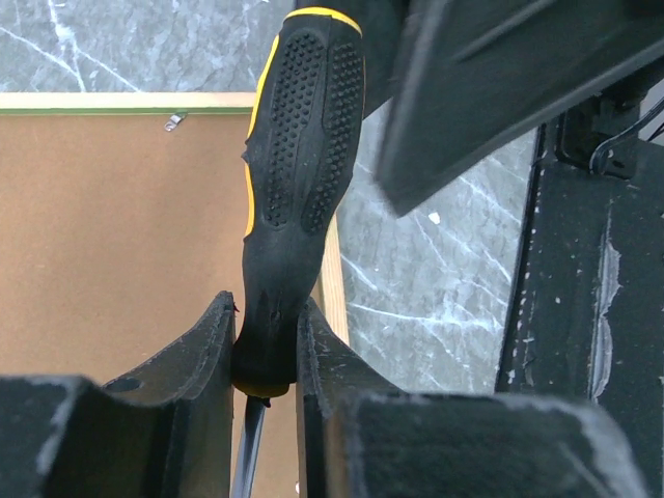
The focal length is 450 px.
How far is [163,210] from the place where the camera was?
0.327 metres

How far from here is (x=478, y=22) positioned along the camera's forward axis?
0.098 m

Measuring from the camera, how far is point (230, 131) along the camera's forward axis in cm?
36.0

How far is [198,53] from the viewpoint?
392 millimetres

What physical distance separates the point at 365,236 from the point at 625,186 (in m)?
0.241

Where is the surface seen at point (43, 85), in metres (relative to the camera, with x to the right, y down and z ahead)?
(-0.244, -0.138, 0.355)

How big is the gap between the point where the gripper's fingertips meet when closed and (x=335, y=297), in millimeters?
180

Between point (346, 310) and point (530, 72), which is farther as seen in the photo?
point (346, 310)

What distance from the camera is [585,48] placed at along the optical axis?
10.9 cm

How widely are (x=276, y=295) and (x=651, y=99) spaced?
48.2cm

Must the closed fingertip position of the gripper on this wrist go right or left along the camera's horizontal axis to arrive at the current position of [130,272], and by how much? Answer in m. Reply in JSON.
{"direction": "left", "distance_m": 0.124}

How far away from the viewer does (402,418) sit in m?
0.033

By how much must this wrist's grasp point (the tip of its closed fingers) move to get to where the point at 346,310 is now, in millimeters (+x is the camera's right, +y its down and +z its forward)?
(30, 26, 178)

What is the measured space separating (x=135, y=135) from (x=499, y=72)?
0.312 metres

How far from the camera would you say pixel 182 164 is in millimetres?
342

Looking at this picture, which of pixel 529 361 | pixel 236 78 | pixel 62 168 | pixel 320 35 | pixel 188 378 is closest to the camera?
pixel 188 378

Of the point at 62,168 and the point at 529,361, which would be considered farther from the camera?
the point at 529,361

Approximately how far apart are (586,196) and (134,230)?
37.8 cm

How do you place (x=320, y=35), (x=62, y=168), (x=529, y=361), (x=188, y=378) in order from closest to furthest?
(x=188, y=378) < (x=320, y=35) < (x=62, y=168) < (x=529, y=361)

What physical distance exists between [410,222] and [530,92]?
26.5 cm

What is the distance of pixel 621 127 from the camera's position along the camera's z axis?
43.0 cm

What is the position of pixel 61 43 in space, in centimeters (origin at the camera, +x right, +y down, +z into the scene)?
(-23.8, -18.2, 37.1)

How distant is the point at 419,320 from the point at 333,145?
0.260 meters

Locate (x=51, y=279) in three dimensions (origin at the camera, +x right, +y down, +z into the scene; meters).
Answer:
(-0.197, 0.021, 0.295)

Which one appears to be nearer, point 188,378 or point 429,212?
point 188,378

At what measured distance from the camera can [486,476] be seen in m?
0.032

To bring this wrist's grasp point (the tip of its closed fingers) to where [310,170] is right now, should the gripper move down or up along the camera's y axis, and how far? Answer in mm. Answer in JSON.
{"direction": "up", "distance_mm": 37}
